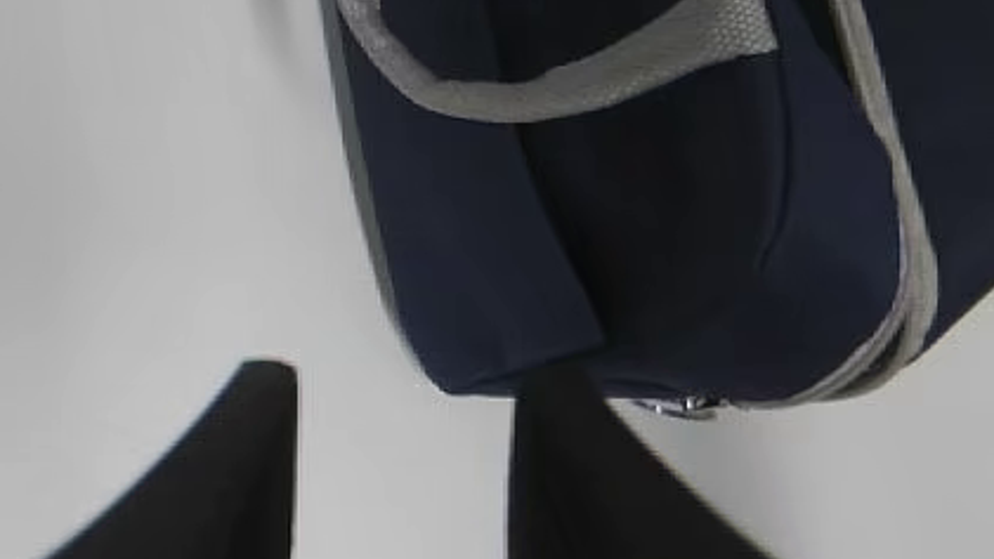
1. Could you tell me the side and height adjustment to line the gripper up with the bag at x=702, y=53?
Right by 7.2 centimeters, up by 0.2 centimeters
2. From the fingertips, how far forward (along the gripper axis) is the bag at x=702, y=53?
17.8 centimeters
